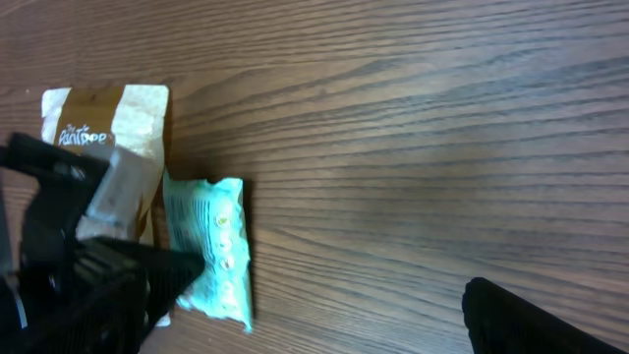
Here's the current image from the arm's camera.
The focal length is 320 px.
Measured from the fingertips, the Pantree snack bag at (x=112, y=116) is 26.0 cm away.
